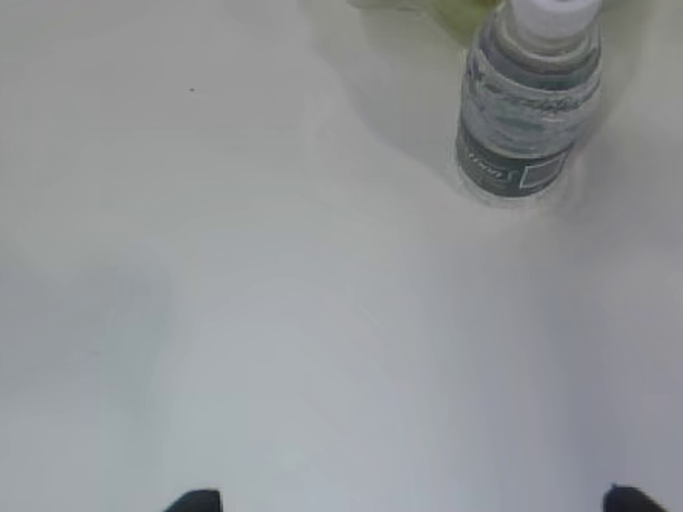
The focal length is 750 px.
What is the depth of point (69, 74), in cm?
45.4
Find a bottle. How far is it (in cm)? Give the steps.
Pixel: (529, 96)
Edges: (461, 91), (597, 106)
Size in the image = √((597 - 461)² + (106 - 91)²) = 137 px
Real size ≈ 5.9 cm
Distance = focal length × real size / size in the image = 750 × 5.9 / 137 = 32.3 cm
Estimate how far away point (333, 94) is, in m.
0.45
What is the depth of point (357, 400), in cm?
41.8
